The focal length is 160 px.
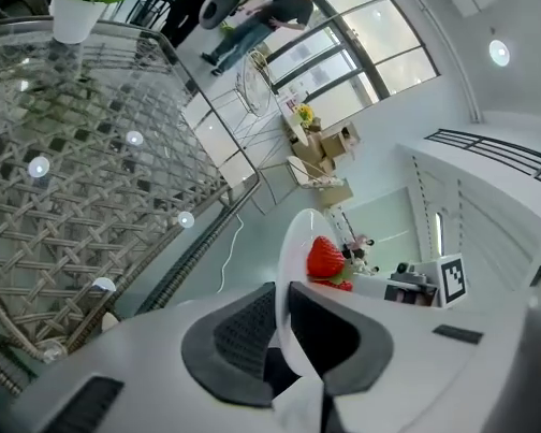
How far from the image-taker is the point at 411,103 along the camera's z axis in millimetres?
2532

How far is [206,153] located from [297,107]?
1094 millimetres

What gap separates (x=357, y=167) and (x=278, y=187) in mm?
2847

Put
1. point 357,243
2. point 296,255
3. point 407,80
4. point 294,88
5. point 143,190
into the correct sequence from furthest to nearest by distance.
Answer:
point 357,243, point 407,80, point 294,88, point 143,190, point 296,255

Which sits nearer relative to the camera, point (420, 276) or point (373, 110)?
point (420, 276)

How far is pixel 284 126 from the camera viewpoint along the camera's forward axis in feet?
10.751

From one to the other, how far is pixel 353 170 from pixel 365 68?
105.66 inches

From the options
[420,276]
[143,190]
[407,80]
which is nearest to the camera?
[420,276]

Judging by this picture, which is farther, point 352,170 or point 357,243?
point 357,243

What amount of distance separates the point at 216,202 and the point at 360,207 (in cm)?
483.0

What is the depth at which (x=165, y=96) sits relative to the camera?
0.950 ft

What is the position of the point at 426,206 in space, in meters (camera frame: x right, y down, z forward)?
(4.280, -0.192, 3.352)

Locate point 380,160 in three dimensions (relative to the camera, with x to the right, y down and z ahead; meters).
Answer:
(2.794, -1.400, 3.462)

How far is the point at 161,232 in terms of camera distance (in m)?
0.222

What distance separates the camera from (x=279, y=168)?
2.332 m

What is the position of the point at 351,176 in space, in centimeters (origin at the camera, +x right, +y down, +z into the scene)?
(214.8, -104.3, 392.1)

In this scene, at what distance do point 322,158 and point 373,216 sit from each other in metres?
2.525

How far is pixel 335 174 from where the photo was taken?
401.0cm

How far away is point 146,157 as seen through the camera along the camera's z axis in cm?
23.3

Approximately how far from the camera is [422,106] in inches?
95.80

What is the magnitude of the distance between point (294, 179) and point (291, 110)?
57.2 cm

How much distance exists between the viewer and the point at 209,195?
32.4cm
